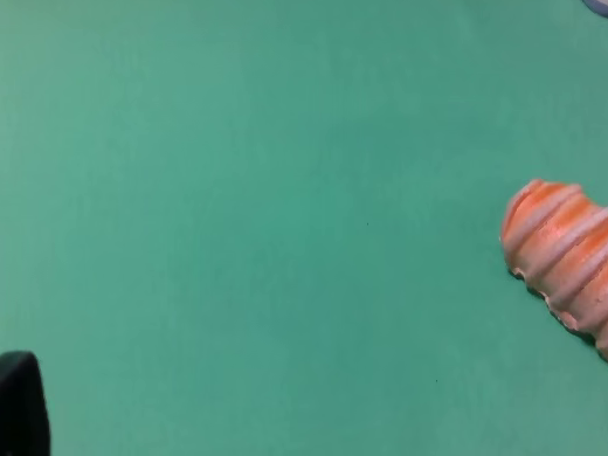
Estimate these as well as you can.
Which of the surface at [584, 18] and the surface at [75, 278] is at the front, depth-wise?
surface at [75, 278]

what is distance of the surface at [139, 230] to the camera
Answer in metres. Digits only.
0.397

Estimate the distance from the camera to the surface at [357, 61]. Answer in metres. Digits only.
0.472

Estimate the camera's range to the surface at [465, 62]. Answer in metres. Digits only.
0.476

